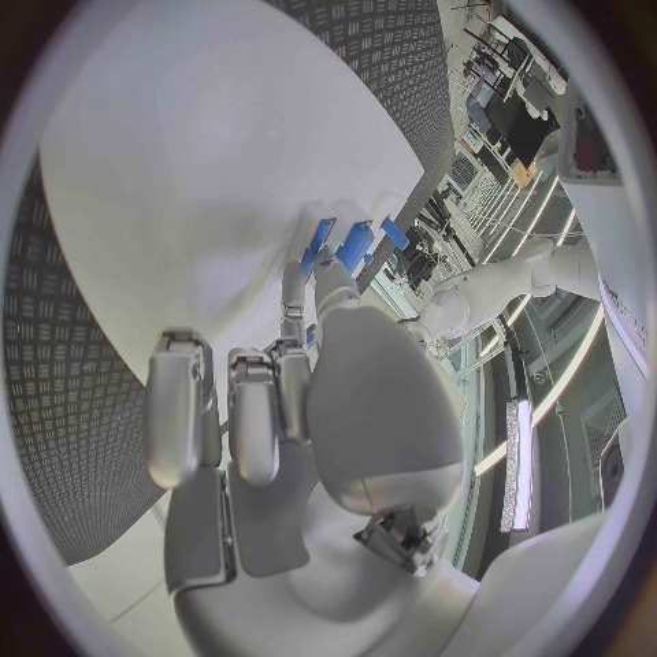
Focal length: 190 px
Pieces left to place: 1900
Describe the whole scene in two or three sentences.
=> A fisheye view shows a grey and white robot hand reaching over a smooth white surface towards a few small blue pieces. A dark grey material patterned with light dashes borders the surface. To the right is a cluttered indoor space with equipment and bright strip lights, along with white robot parts.
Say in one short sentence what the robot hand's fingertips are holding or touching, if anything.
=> The fingertips are at a small blue piece, which they appear to be pinching or touching.
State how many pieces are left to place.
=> 1900 pieces
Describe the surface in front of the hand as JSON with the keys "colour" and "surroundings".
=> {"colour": "white", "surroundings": "dark grey patterned flooring or fabric with small light dashes"}
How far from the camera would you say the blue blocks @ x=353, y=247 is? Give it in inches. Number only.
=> 5.4
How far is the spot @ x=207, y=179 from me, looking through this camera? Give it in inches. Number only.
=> 2.0
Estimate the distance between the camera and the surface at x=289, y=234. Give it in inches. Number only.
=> 4.3
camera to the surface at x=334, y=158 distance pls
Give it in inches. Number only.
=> 3.5
